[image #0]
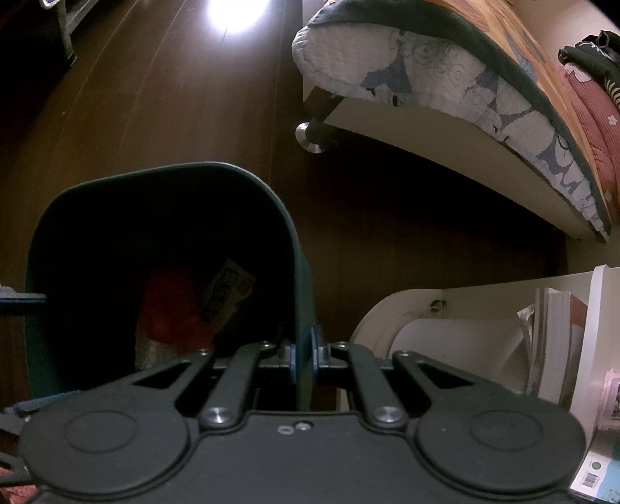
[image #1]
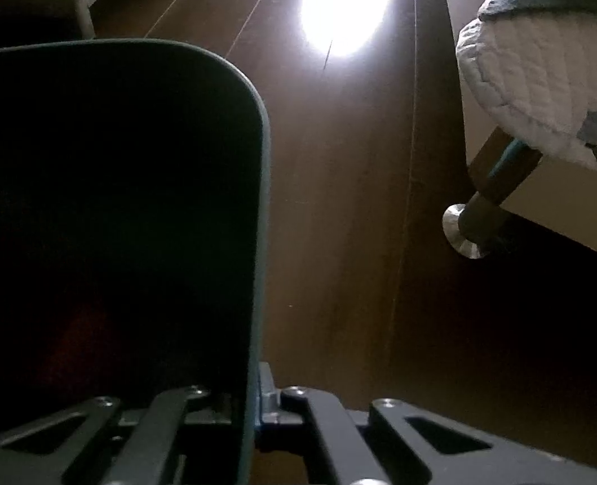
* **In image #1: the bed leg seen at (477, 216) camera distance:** 444 mm
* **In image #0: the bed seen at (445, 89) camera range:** 251 mm
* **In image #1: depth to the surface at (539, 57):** 194 mm
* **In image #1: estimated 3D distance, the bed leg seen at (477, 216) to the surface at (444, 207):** 58 mm
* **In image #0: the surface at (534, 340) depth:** 262 mm
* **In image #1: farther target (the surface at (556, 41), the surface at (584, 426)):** the surface at (584, 426)
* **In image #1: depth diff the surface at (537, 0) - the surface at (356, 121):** -353 mm
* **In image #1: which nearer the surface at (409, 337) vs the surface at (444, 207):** the surface at (409, 337)
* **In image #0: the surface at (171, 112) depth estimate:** 451 mm
